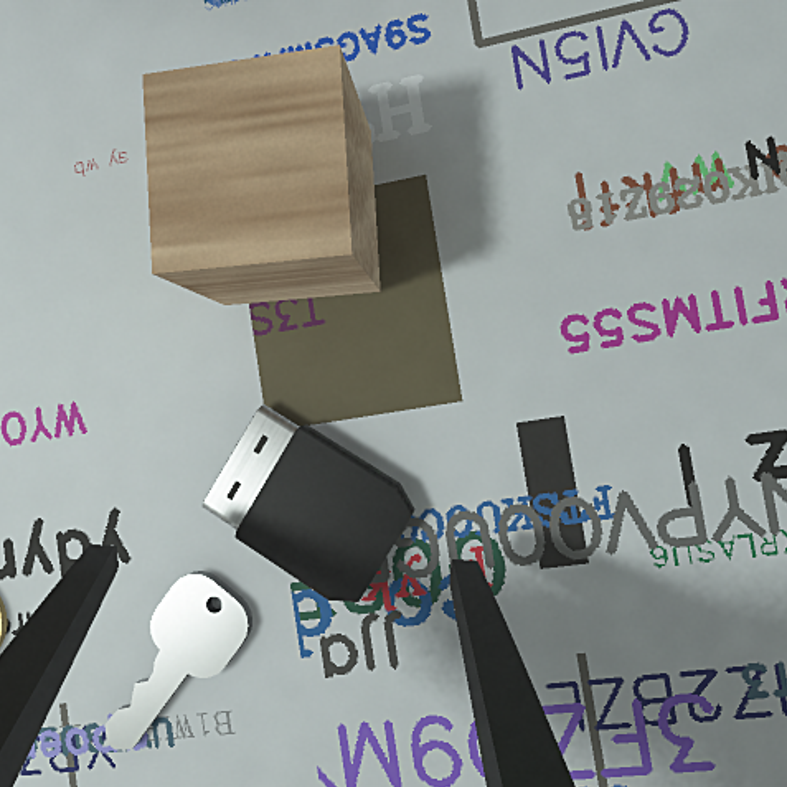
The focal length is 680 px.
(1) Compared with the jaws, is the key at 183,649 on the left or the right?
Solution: left
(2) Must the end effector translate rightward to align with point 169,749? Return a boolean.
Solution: False
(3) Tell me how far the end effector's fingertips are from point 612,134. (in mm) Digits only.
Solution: 116
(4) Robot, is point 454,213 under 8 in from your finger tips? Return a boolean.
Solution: True
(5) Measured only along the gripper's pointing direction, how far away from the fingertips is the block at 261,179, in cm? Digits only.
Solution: 1.9
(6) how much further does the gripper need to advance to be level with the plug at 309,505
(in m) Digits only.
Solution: 0.019
